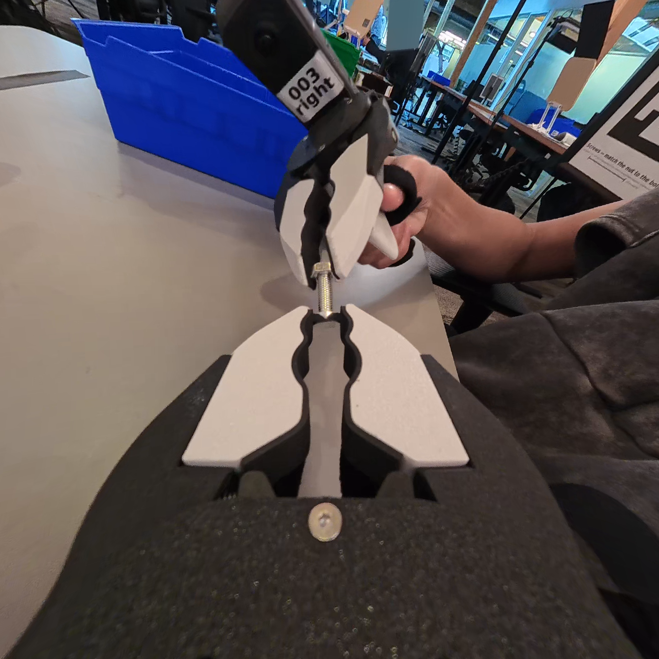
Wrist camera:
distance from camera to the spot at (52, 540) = 5 inches
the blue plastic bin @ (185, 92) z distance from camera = 12 inches
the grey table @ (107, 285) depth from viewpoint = 8 inches
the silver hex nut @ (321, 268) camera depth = 5 inches
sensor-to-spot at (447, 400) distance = 3 inches
